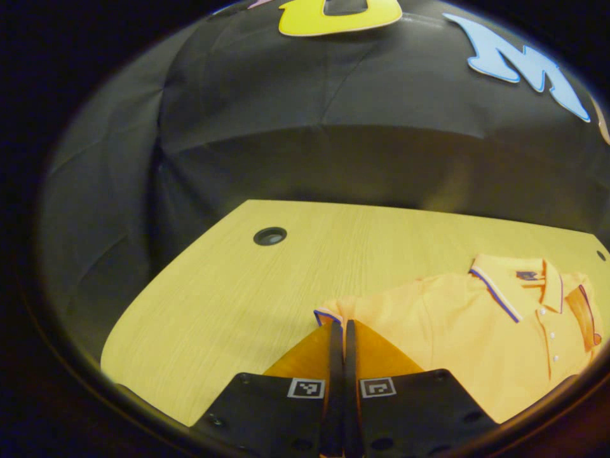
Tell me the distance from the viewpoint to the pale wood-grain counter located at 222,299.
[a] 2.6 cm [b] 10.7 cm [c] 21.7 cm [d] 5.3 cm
c
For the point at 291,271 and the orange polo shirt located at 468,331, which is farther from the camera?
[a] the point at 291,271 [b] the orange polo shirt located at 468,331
a
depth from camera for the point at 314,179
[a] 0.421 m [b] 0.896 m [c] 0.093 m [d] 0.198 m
a
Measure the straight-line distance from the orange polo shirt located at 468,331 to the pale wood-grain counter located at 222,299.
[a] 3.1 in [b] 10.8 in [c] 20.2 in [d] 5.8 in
b
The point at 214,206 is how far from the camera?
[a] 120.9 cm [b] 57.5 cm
b
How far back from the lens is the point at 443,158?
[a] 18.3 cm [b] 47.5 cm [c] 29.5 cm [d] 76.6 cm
c
